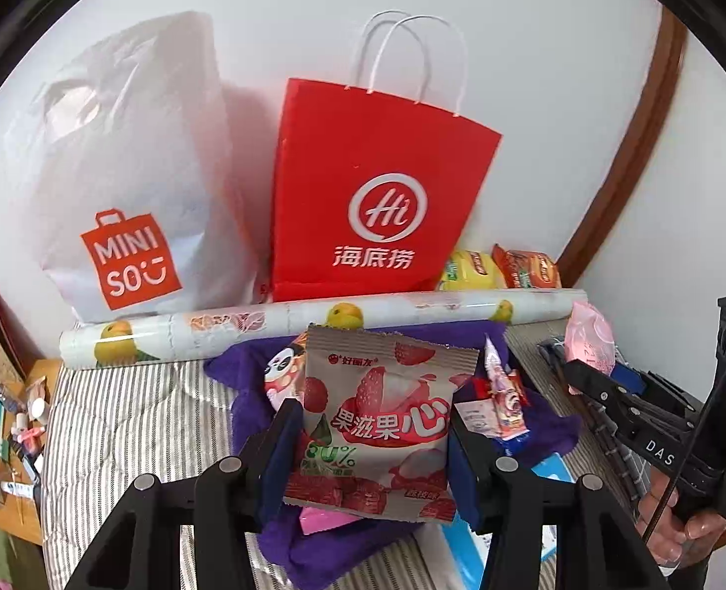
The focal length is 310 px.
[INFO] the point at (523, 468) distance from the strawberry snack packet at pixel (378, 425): 2.0 in
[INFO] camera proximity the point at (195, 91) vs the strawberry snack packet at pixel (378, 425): the strawberry snack packet at pixel (378, 425)
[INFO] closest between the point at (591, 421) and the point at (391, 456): the point at (391, 456)
